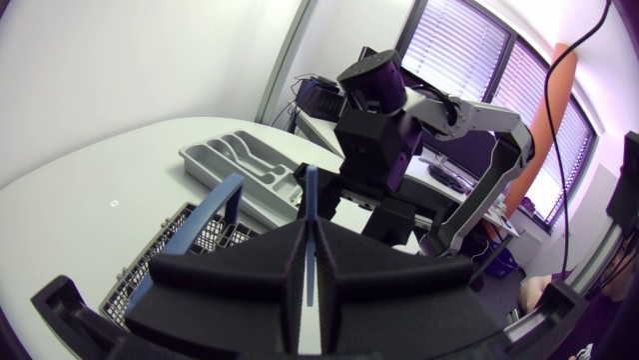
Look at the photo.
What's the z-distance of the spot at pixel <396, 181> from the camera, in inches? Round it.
~8 inches.
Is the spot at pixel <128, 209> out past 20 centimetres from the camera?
Yes.
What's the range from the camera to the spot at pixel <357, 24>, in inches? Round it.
~75 inches.
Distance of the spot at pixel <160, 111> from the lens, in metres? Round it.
~0.68 metres.
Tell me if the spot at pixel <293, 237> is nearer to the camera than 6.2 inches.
Yes.
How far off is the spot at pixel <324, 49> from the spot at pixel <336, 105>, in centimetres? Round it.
~94 centimetres.
